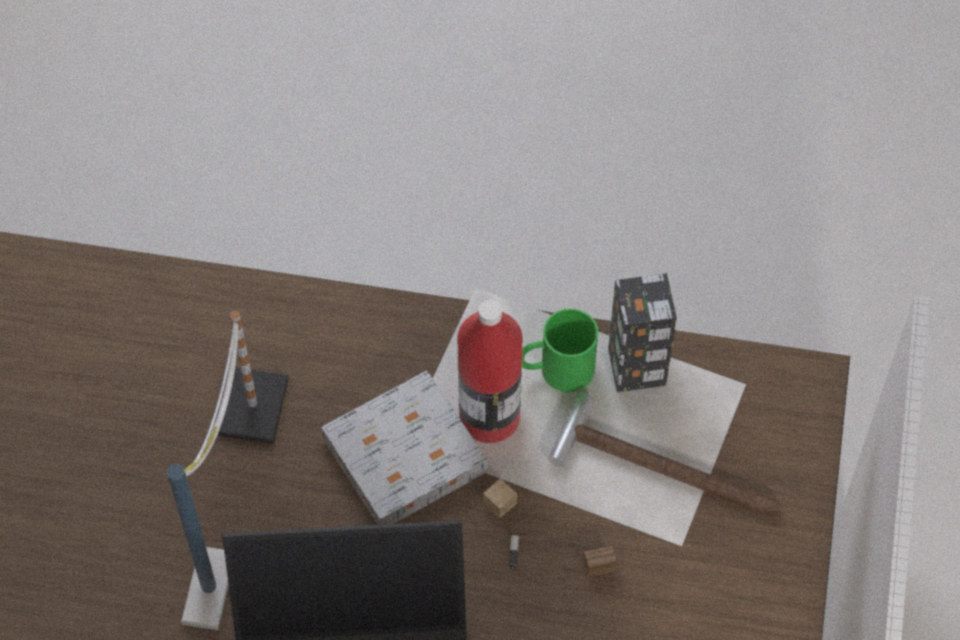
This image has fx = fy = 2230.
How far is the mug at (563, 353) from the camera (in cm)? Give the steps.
Actual size ≈ 11.5 cm
Edges: (546, 380), (589, 316)
Size in pixels = √((589 − 546)² + (380 − 316)²) = 77 px
Depth = focal length × actual size / size in pixels = 2230 × 11.5 / 77 = 333.1 cm
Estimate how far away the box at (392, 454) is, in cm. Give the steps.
Actual size ≈ 17.7 cm
Edges: (349, 479), (458, 419)
Size in pixels = √((458 − 349)² + (479 − 419)²) = 124 px
Depth = focal length × actual size / size in pixels = 2230 × 17.7 / 124 = 318.3 cm
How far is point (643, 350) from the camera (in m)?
3.093
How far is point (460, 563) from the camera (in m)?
2.939
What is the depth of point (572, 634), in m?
3.020
